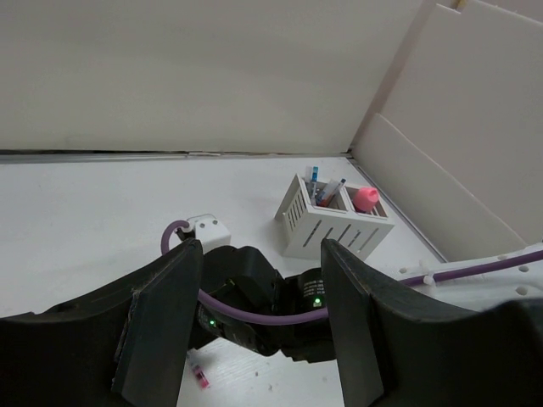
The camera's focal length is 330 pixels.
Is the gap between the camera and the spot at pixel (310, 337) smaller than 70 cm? Yep
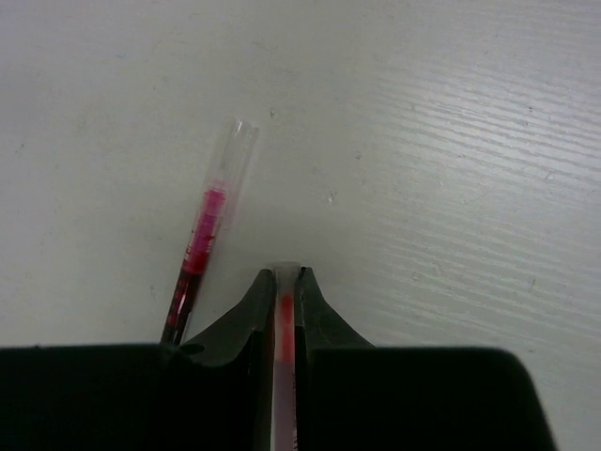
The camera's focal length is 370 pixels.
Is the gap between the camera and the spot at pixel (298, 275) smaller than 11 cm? Nope
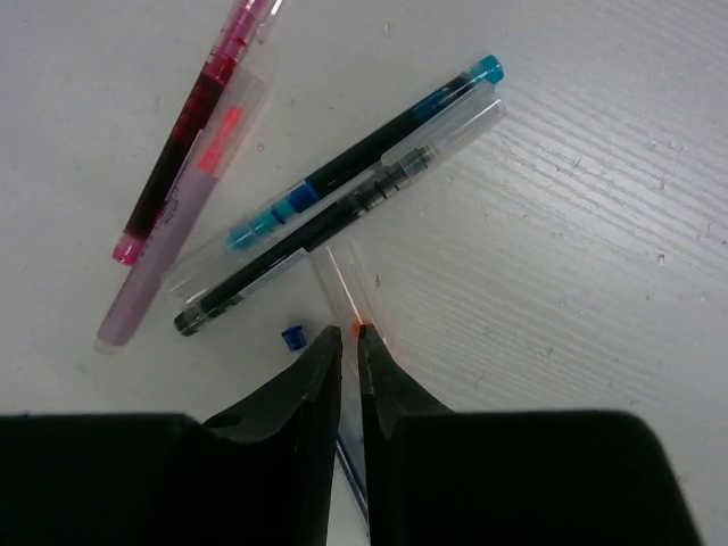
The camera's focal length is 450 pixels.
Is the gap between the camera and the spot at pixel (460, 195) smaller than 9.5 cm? Nope
